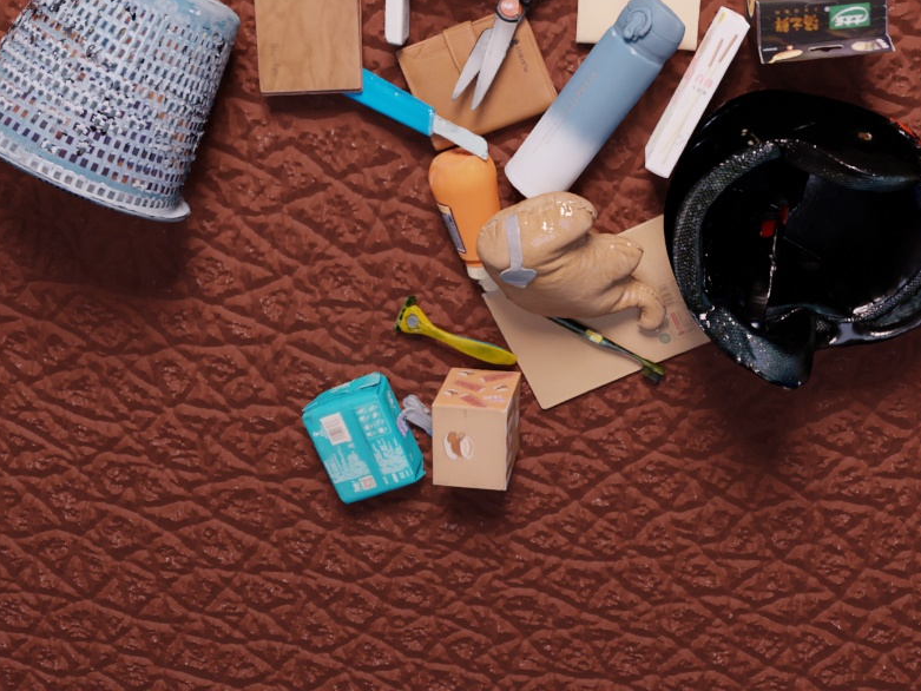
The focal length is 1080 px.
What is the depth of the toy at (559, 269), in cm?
106.0
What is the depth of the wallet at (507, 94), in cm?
104.0
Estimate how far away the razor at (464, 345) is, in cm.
113.0
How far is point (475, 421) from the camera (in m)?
1.089
